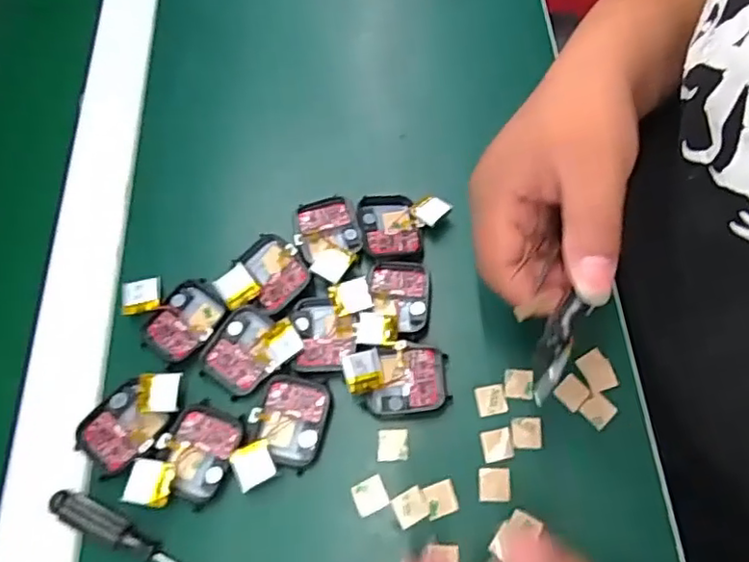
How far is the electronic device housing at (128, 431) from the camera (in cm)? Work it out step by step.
Edge pixels: (90, 458), (179, 373)
Real size: about 6.5 cm
Apparent size = sqrt((179 - 90)^2 + (458 - 373)^2) = 123 px
Focal length: about 620 px
Depth = focal length * real size / apparent size = 620 * 6.5 / 123 = 32.8 cm
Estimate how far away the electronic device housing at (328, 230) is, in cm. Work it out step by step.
Edge pixels: (309, 203), (309, 264)
Real size: about 3.8 cm
Apparent size = 264 - 203 = 61 px
Depth = focal length * real size / apparent size = 620 * 3.8 / 61 = 38.6 cm
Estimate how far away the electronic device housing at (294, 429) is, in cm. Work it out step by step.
Edge pixels: (304, 378), (281, 466)
Real size: about 4.8 cm
Apparent size = sqrt((304 - 281)^2 + (466 - 378)^2) = 91 px
Depth = focal length * real size / apparent size = 620 * 4.8 / 91 = 32.7 cm
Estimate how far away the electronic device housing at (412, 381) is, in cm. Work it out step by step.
Edge pixels: (364, 395), (451, 395)
Real size: about 4.8 cm
Apparent size = 451 - 364 = 87 px
Depth = focal length * real size / apparent size = 620 * 4.8 / 87 = 34.2 cm
